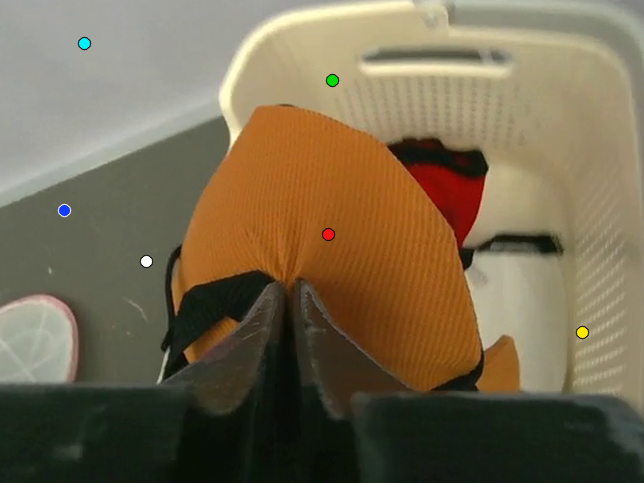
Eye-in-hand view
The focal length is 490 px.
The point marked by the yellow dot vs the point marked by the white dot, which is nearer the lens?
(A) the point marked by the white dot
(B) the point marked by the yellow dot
(B)
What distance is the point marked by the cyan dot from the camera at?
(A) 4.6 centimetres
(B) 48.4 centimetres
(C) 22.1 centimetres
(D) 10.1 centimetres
(B)
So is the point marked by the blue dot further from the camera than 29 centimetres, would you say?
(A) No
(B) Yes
(B)
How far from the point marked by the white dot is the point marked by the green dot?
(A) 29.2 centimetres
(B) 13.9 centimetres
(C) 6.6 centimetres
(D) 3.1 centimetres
(A)
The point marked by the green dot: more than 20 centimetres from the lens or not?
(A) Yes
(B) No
(A)
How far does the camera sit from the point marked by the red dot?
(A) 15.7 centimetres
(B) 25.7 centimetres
(A)
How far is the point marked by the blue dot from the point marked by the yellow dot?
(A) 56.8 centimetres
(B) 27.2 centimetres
(A)
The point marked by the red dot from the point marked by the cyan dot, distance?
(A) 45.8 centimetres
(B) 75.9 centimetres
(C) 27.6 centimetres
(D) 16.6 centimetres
(A)
